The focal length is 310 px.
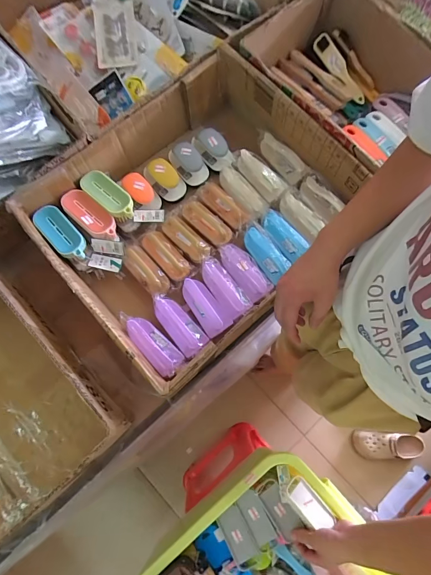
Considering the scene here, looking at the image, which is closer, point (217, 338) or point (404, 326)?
point (404, 326)

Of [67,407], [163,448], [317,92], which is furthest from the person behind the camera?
[163,448]

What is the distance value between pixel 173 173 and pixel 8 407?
614 mm

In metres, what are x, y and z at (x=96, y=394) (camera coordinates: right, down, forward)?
(-0.228, 0.211, 0.594)

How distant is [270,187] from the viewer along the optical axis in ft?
2.401

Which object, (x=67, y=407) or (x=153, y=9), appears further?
(x=153, y=9)

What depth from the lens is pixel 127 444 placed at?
601 mm

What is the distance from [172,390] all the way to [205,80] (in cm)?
66.5

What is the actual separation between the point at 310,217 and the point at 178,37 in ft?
1.801

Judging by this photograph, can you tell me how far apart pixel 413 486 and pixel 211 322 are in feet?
4.169

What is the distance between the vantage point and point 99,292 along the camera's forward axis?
0.715 meters

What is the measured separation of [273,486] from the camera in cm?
59.7

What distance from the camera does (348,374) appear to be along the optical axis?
0.542m

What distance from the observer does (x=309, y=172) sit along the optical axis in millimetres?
736

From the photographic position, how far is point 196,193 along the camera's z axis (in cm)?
76.6

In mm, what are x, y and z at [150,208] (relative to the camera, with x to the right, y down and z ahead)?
(-147, -172, 752)

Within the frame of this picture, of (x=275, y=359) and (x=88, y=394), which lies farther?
(x=275, y=359)

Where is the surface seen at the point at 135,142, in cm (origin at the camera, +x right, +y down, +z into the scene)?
(-17.8, -32.2, 76.7)

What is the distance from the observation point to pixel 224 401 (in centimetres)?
129.4

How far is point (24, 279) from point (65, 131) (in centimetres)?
33.9

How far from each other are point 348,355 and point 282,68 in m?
0.725

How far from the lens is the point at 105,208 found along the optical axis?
70.3cm

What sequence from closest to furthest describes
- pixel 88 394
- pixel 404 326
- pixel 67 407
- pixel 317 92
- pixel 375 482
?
pixel 404 326
pixel 88 394
pixel 67 407
pixel 317 92
pixel 375 482
